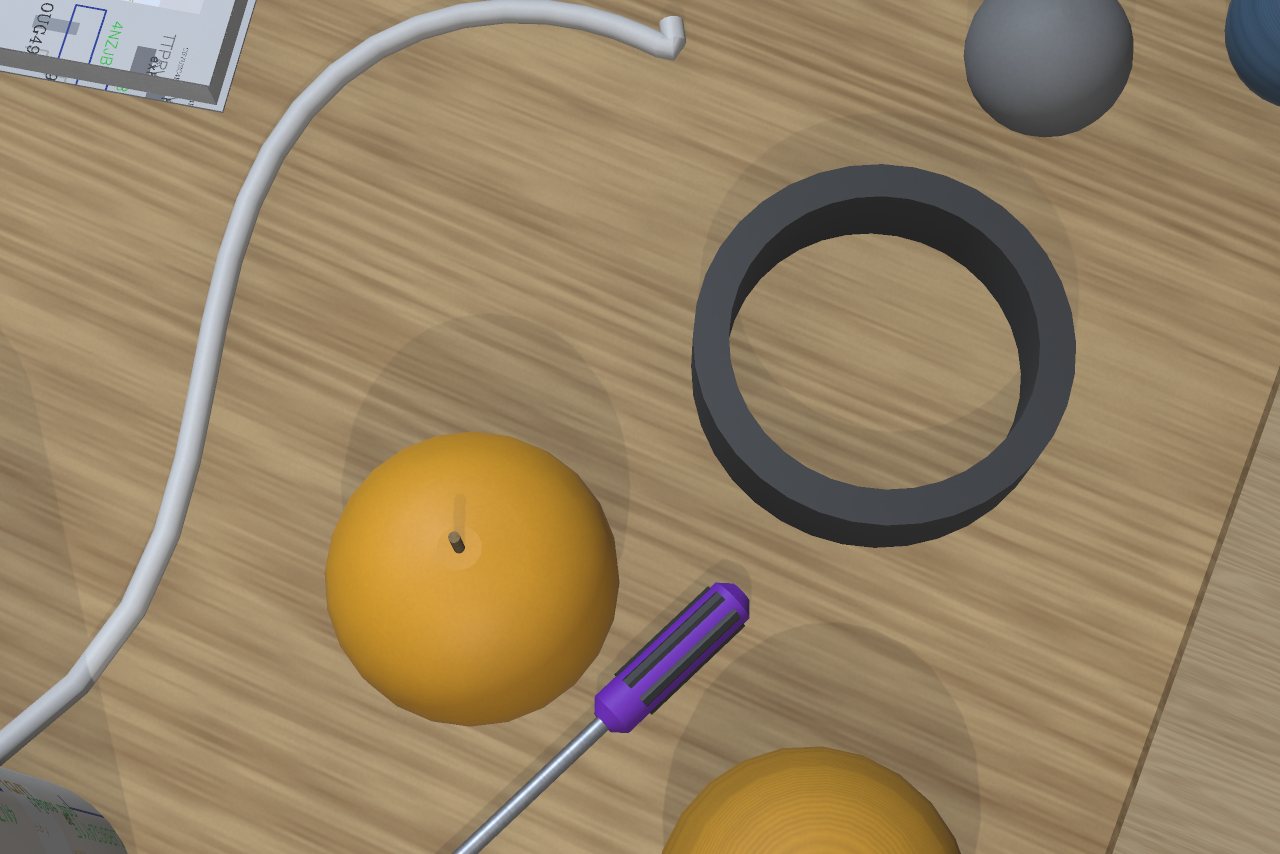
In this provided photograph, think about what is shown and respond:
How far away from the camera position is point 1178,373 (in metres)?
0.46

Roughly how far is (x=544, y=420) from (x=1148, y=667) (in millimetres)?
162

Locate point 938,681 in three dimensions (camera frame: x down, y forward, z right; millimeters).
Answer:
(62, 437, 73)

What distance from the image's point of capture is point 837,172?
1.477 feet

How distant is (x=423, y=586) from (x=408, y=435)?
0.266 ft

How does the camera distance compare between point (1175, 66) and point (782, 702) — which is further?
point (1175, 66)

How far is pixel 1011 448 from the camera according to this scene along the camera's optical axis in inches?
16.90

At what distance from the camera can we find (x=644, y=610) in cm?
44.3

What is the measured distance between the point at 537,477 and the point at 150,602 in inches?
4.45

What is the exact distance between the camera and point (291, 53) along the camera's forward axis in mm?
488

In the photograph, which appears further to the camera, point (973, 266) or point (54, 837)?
point (973, 266)

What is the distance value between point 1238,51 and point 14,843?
0.35 metres

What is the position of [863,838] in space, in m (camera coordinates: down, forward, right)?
(0.084, 0.367, 0.046)

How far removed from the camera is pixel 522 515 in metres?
0.39

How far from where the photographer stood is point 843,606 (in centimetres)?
44.3

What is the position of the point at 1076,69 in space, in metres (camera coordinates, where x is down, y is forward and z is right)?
(-0.088, 0.442, 0.108)

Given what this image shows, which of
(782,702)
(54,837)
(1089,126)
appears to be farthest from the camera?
(1089,126)

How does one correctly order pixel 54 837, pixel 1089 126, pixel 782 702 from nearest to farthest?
pixel 54 837 < pixel 782 702 < pixel 1089 126

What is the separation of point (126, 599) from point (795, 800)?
0.17 metres

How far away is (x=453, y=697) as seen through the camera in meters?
0.39

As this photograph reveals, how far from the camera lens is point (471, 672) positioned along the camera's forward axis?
0.39 m

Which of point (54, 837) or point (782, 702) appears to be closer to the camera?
point (54, 837)

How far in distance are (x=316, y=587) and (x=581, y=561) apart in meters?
0.09
